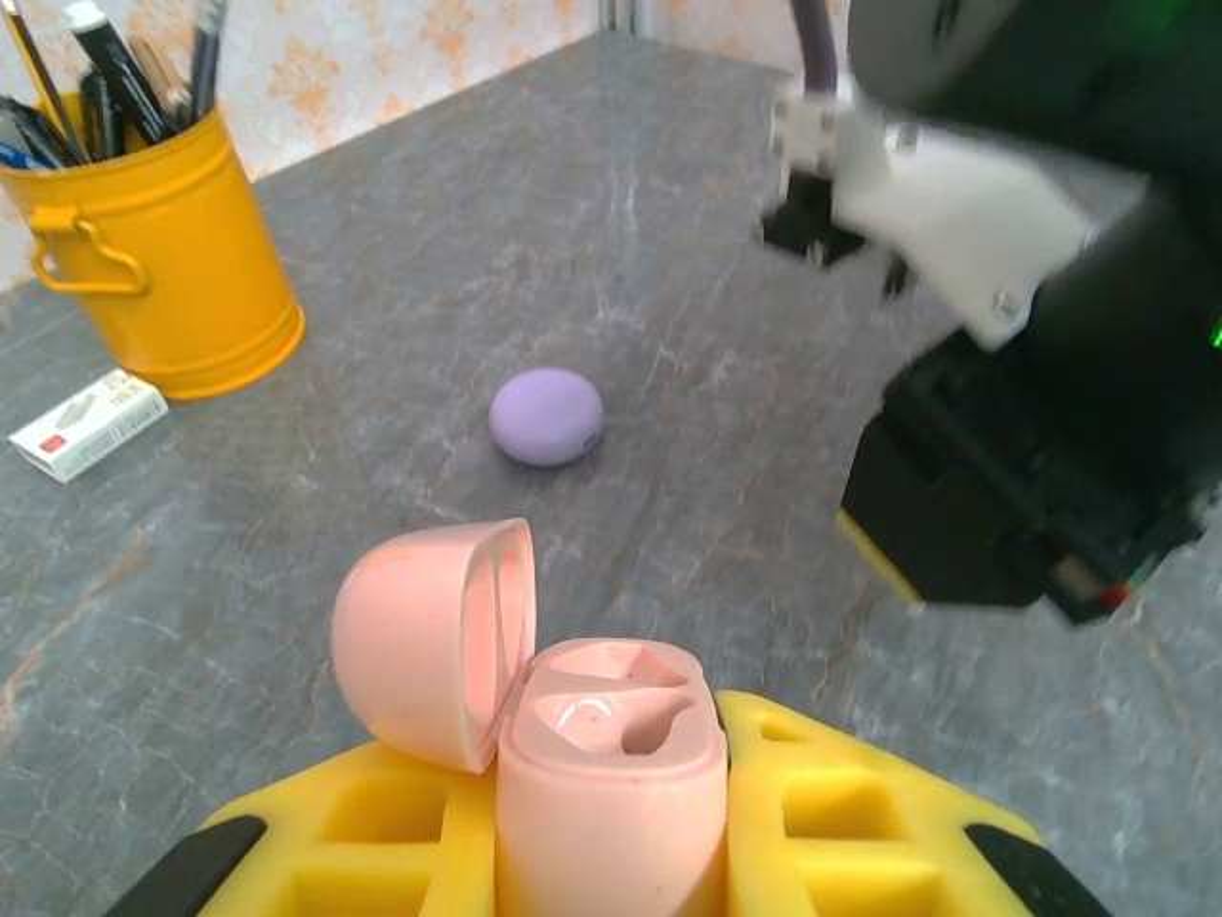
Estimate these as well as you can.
the closed lilac case at column 547, row 415 real width - 48 millimetres
camera proximity the pale pink charging case at column 611, row 736 vs the closed lilac case at column 547, row 415 - the pale pink charging case
the small white box depth from viewpoint - 328 millimetres
